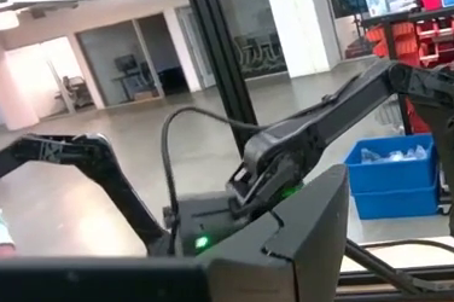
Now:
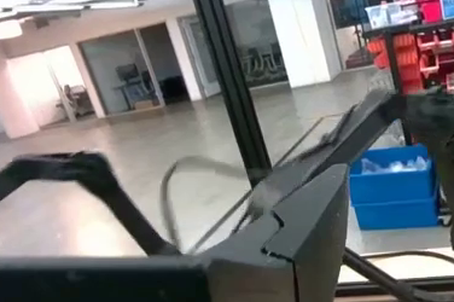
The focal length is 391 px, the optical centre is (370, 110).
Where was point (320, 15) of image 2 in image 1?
[319, 4]
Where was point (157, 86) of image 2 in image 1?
[156, 77]
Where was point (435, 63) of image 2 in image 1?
[434, 51]
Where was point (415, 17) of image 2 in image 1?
[415, 5]
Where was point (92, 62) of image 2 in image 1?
[90, 53]
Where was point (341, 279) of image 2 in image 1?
[341, 272]
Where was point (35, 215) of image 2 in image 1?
[37, 206]
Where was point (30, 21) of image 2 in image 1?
[27, 12]
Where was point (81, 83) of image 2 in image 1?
[80, 75]
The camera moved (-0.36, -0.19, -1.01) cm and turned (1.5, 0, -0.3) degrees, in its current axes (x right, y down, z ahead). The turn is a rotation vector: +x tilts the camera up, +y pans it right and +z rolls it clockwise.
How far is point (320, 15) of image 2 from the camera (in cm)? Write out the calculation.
Match in image 1: (319, 4)
Lens distortion: small
With the camera's turn undone = (319, 4) rotated by (-1.5, 0, 0.3) degrees = (320, 15)
Shift in x = 320 - 320 = 0 px, too small to triangulate
Depth ~ 545.3 cm
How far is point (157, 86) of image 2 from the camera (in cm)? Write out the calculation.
Match in image 1: (156, 77)
Lens distortion: small
With the camera's turn undone = (156, 77) rotated by (-1.5, 0, 0.3) degrees = (157, 86)
Shift in x = 157 - 157 = 0 px, too small to triangulate
Depth ~ 539.0 cm
